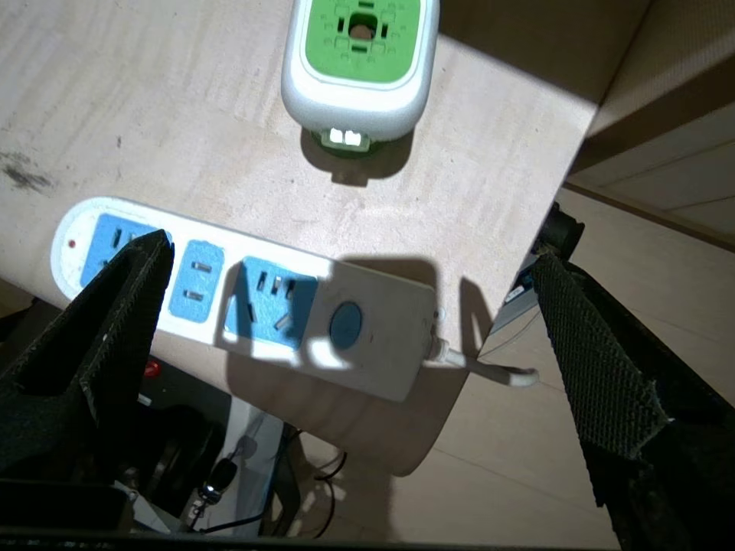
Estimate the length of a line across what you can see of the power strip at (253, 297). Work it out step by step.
Actual size ~ 16.8 cm
Edges: (53, 241), (430, 348)
Size in the image = sqrt((430 - 53)**2 + (348 - 241)**2) = 392 px
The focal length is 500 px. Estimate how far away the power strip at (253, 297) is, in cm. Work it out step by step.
Distance = focal length * actual size / size in the image = 500 * 16.8 / 392 = 21.4 cm
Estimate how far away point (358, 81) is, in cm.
15.4
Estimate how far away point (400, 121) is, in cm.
16.1
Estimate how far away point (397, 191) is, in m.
0.233
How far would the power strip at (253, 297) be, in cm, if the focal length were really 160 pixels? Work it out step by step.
Distance = focal length * actual size / size in the image = 160 * 16.8 / 392 = 6.9 cm
